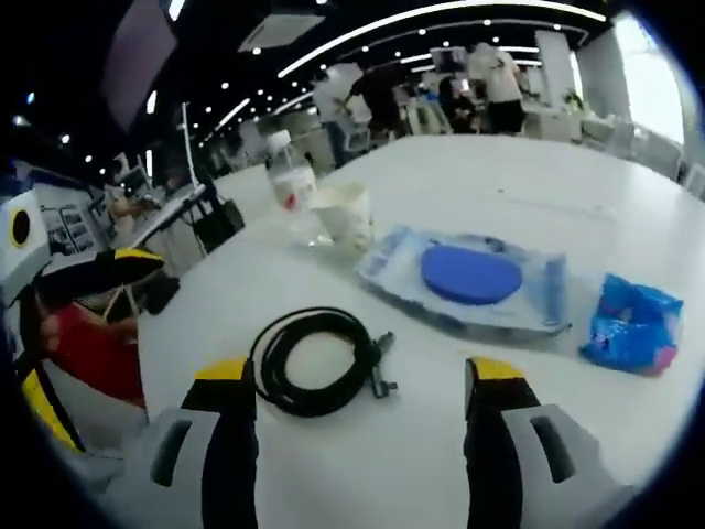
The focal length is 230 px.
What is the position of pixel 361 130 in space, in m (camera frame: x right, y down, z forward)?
(0.058, -1.637, 2.630)

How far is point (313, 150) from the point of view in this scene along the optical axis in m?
4.500

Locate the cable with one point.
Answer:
(317, 357)

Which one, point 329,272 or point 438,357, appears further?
point 329,272

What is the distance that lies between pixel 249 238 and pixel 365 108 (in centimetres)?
288.2

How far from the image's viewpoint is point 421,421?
0.126 metres

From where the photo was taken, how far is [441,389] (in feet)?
0.461

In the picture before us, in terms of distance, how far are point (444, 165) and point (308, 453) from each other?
59.3cm

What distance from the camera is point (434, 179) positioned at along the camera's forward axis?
1.480ft

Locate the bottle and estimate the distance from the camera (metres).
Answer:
(290, 181), 0.294 metres

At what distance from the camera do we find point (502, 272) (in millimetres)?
193

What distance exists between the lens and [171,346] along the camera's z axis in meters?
0.244

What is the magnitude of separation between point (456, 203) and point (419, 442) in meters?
0.336

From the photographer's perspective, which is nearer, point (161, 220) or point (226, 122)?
point (161, 220)

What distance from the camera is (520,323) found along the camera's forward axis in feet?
0.469

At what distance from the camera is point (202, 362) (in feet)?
0.696

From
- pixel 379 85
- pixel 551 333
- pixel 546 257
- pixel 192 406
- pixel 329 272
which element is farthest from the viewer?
pixel 379 85

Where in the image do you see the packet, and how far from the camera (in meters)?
(472,276), 0.201 meters

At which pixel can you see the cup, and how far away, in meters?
(345, 212), 0.251 meters

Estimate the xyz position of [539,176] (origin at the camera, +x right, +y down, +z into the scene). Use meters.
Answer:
(0.382, -0.176, 0.358)

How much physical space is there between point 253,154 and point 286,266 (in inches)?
212.34

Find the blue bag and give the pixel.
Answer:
(635, 326)
